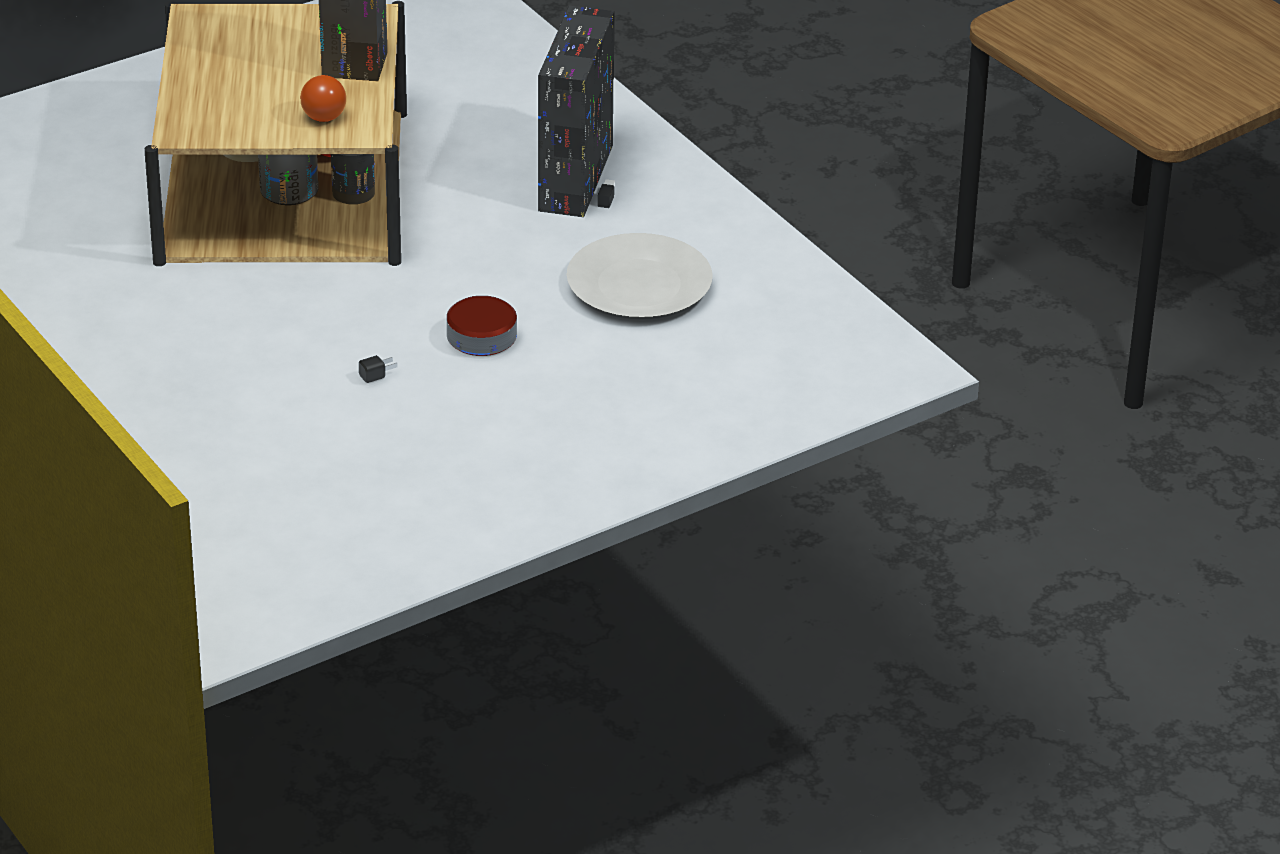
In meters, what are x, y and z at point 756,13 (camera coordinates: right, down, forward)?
(0.198, -0.703, 6.334)

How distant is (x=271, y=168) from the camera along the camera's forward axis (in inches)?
184.23

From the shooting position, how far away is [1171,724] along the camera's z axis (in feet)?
16.13

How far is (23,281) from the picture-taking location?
4586 millimetres

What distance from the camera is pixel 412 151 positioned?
4832 millimetres

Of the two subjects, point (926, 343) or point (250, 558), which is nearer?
point (250, 558)

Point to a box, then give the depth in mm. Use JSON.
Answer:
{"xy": [575, 111], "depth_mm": 4623}

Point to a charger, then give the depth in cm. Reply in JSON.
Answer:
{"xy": [374, 368], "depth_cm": 442.1}

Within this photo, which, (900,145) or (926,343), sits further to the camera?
(900,145)

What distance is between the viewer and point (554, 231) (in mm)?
4692

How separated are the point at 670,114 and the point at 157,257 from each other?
5.358 ft

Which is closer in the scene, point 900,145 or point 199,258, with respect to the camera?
point 199,258

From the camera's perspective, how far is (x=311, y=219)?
15.383ft

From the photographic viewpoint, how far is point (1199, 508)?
5280 mm

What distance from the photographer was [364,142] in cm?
453.9

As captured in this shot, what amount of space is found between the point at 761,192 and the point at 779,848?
1490 mm

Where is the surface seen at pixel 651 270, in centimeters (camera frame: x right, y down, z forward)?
(1.4, -19.4, 462.0)

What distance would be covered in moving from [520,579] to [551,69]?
748 millimetres
